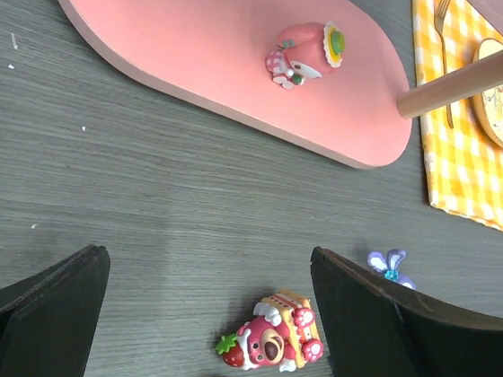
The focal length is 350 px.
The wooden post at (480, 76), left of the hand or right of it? right
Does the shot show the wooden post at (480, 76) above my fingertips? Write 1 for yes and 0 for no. 1
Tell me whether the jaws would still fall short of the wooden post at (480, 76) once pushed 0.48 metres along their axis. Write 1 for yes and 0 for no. 0
